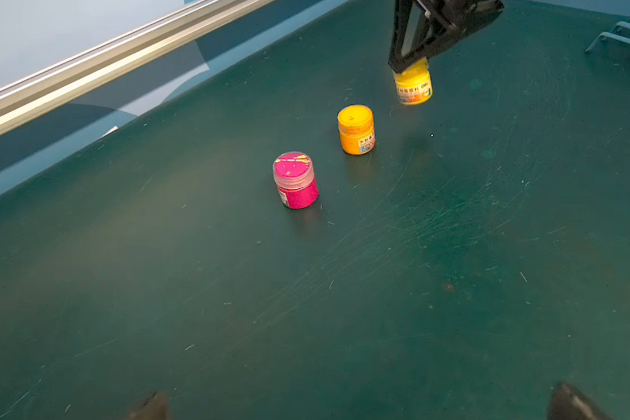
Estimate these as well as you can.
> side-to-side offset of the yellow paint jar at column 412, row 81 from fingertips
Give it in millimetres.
54 millimetres right.
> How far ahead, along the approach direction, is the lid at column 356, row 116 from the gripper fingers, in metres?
0.270 metres.
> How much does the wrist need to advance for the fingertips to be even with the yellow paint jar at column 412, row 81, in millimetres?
289 millimetres.
